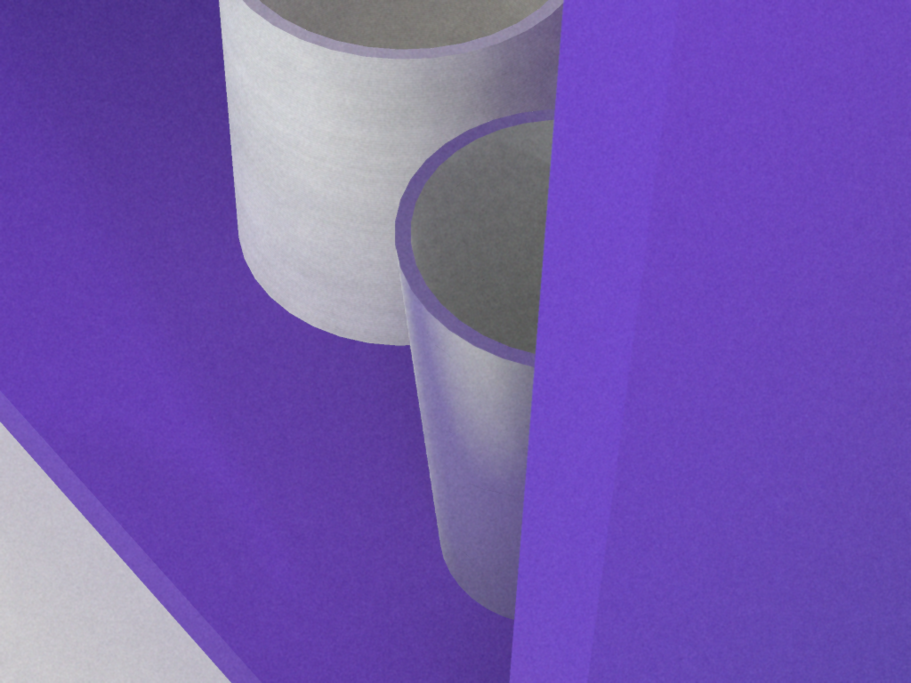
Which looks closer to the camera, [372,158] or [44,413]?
[372,158]

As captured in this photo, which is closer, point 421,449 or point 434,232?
point 434,232

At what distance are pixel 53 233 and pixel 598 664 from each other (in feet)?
0.846

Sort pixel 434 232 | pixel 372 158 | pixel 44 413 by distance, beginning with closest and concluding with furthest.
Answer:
pixel 434 232 → pixel 372 158 → pixel 44 413

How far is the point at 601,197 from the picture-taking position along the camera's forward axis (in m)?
0.240

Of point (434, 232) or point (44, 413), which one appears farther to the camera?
point (44, 413)

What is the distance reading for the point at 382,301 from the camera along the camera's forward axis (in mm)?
492

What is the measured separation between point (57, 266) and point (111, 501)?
0.241 feet

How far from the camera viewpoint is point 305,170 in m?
0.466

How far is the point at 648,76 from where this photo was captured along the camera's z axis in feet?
0.725

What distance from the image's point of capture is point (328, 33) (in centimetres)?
52.6

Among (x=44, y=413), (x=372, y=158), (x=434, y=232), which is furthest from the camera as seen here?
(x=44, y=413)

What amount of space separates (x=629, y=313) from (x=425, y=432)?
0.182 meters

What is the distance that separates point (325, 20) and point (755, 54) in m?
0.306

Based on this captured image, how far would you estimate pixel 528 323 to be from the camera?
0.451 m

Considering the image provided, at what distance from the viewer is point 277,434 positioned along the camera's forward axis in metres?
0.486

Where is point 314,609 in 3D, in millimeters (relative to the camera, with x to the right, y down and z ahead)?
(-30, 58, 456)

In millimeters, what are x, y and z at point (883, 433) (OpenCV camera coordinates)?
(67, 14, 330)

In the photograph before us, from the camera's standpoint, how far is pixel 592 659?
0.306 metres

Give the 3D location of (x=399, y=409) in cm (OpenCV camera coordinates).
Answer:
(-1.3, 1.6, 49.1)

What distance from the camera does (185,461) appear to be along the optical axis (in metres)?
0.480

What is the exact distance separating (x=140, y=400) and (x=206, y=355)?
0.066 feet

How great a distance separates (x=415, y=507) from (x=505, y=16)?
0.415ft
